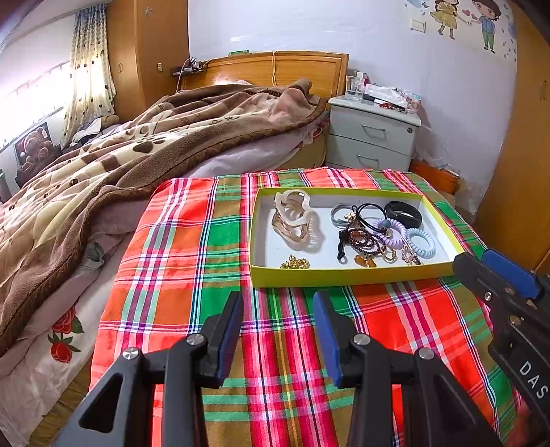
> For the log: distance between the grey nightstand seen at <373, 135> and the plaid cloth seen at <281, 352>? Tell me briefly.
Somewhere around 918 millimetres.
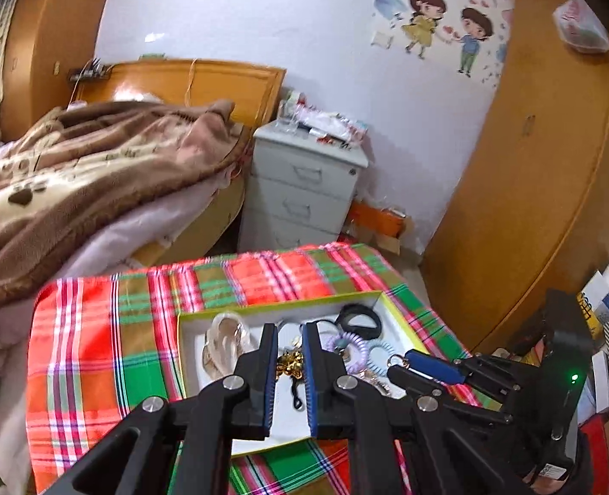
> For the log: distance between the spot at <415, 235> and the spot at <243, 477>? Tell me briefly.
Somewhere around 1516 millimetres.
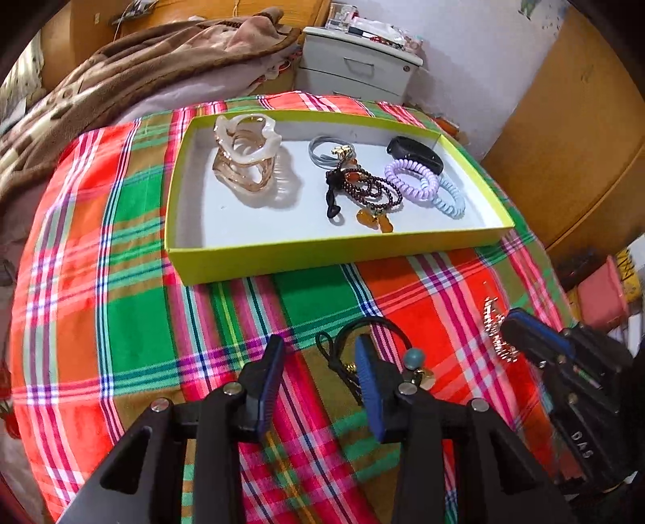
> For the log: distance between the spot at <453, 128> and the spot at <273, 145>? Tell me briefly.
Somewhere around 1166 millimetres.
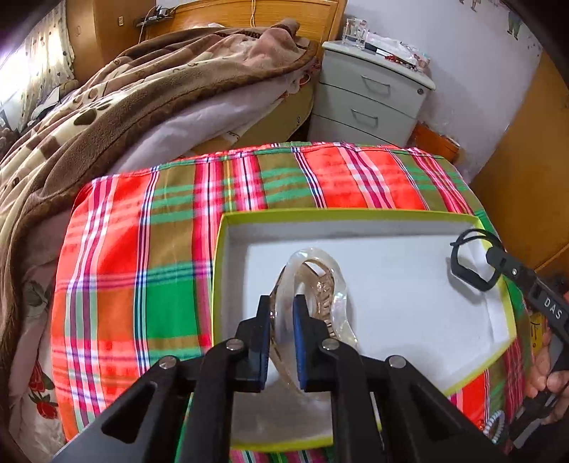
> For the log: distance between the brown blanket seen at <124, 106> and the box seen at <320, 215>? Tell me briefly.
Somewhere around 404 millimetres.
